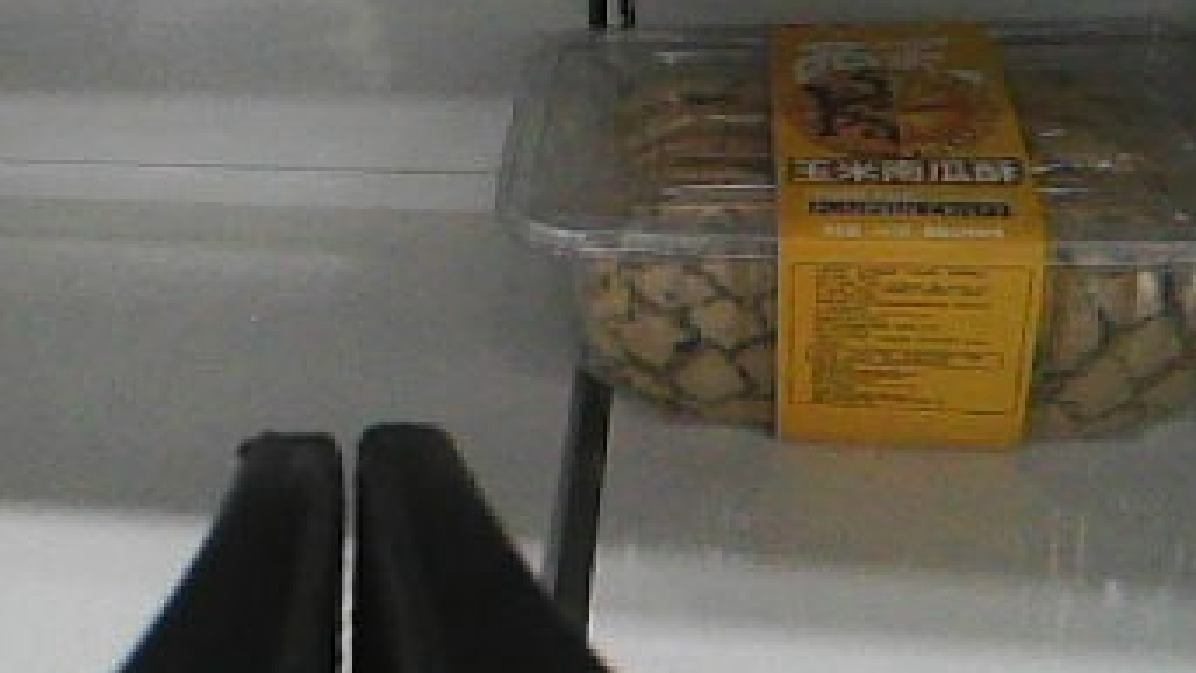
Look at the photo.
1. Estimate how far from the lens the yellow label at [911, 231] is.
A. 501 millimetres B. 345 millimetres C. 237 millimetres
A
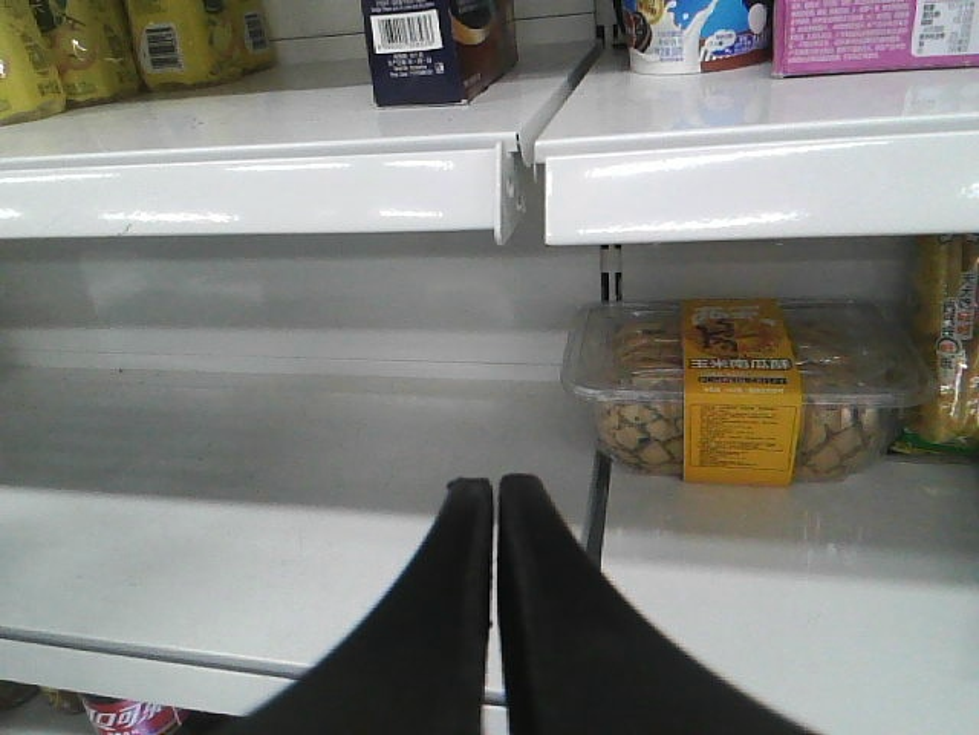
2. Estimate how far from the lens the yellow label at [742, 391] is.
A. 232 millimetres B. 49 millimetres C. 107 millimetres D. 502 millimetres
D
